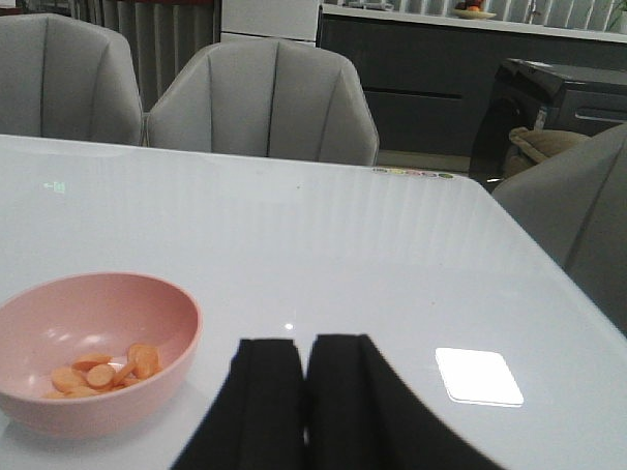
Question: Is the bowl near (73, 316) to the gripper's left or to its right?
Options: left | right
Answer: left

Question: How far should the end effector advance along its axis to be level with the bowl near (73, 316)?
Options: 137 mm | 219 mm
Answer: 219 mm

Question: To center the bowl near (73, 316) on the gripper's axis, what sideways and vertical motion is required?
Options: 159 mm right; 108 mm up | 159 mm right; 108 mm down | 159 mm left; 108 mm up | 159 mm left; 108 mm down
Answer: 159 mm left; 108 mm down

